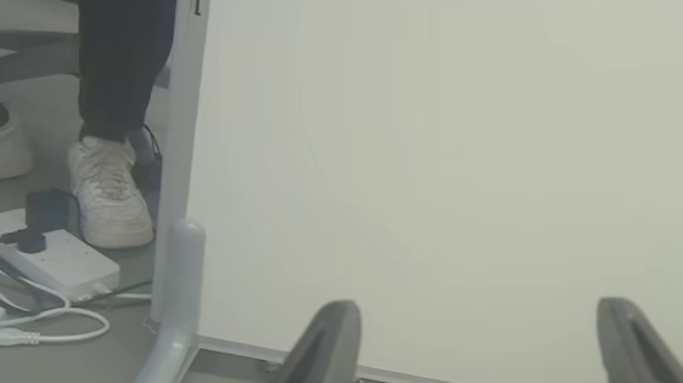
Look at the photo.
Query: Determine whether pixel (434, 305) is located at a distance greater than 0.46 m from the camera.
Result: yes
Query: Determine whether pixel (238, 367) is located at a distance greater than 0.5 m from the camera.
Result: yes
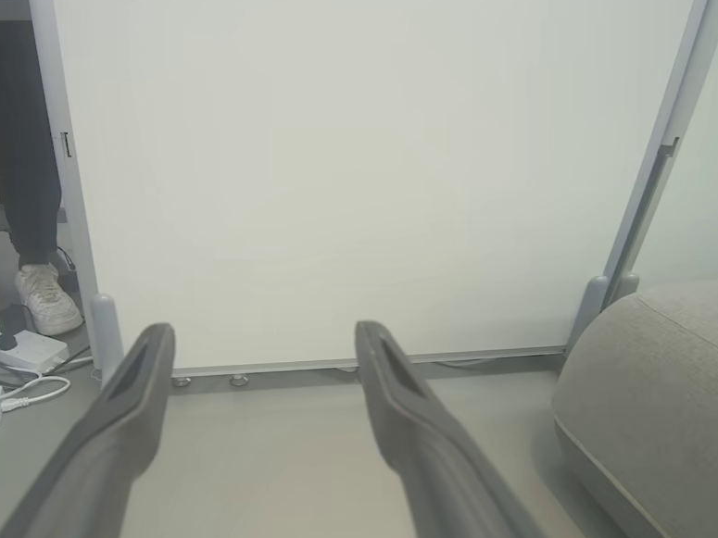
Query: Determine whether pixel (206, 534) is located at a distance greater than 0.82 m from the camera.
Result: no
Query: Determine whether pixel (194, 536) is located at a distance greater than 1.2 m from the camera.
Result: no
